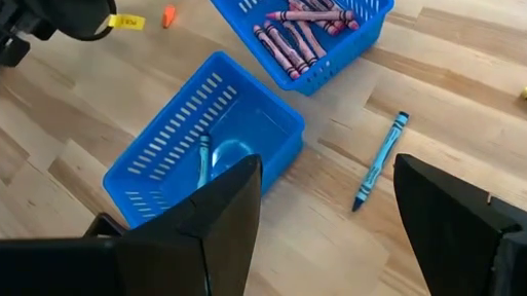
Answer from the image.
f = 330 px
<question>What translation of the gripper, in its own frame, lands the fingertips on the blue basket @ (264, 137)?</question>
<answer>left 4.6 cm, then down 7.9 cm, then forward 19.0 cm</answer>
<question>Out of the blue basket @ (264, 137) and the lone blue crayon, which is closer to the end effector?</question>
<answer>lone blue crayon</answer>
